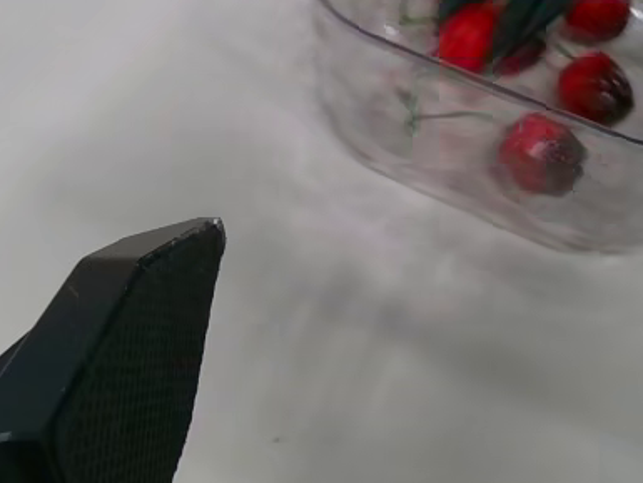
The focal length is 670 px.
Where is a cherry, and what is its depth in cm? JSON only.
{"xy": [595, 91], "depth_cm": 24.9}
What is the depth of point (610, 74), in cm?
24.9
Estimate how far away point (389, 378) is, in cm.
19.8
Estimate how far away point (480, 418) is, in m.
0.192
